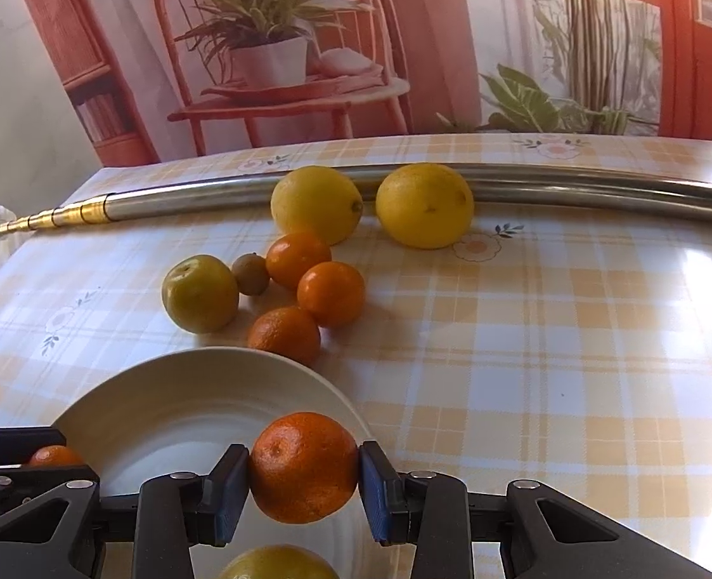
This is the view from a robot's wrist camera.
distance camera to the spot at pixel (x=186, y=233): 38.4 centimeters.
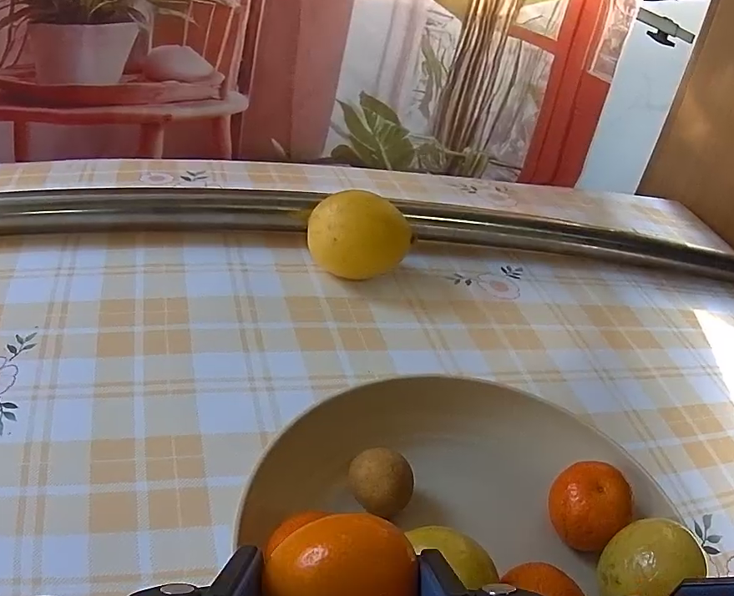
distance camera to the spot at pixel (x=29, y=506): 20.9 centimeters.
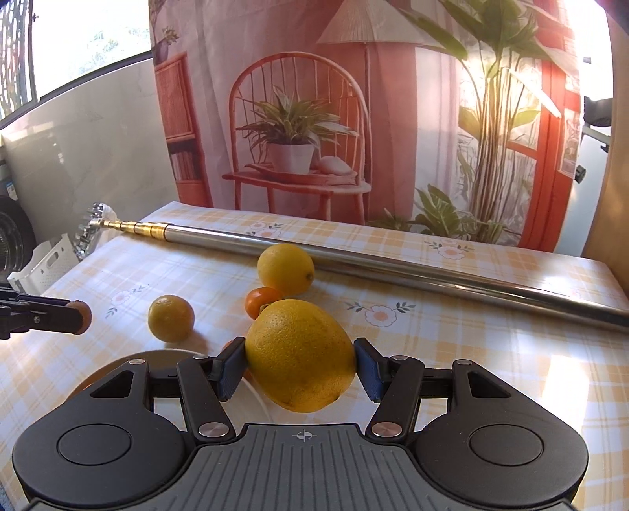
distance camera to the spot at pixel (x=370, y=149): 63.8 centimeters.
